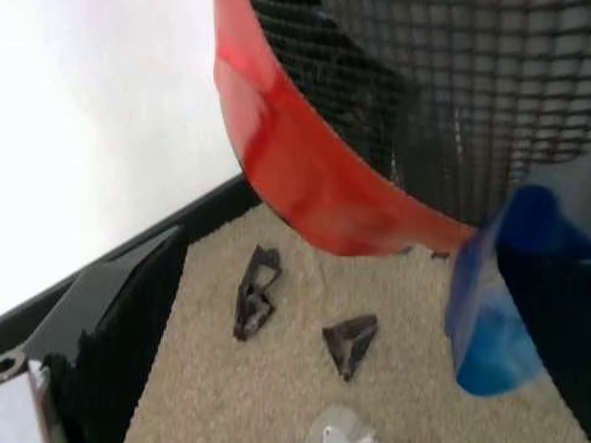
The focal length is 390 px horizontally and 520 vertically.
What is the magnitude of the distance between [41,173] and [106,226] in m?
0.092

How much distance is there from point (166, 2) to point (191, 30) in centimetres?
3.2

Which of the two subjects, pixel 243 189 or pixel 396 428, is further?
pixel 243 189

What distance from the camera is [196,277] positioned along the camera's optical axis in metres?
0.549

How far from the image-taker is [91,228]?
0.537 metres

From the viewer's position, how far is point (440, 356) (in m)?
0.387

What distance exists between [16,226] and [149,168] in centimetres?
17.7

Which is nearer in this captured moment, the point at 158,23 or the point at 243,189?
the point at 158,23

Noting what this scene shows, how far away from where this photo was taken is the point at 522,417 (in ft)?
1.105

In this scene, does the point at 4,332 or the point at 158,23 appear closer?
the point at 158,23

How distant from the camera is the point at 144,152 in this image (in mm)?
503

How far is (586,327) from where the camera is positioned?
84 millimetres

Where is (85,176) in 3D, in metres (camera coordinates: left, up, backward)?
(0.262, 0.042, -0.499)

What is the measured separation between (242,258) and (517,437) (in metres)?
0.356

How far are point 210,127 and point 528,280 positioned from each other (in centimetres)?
45.0

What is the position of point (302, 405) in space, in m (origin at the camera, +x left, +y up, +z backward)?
(-0.008, -0.146, -0.407)

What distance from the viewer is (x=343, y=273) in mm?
474

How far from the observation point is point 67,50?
0.425 meters

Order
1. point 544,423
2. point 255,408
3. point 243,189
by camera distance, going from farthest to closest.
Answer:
point 243,189
point 255,408
point 544,423

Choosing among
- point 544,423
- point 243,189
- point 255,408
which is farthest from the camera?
point 243,189

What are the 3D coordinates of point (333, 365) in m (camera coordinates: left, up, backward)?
(-0.042, -0.118, -0.419)

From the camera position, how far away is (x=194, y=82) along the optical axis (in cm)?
47.3

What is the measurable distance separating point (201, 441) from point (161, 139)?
27.6 centimetres
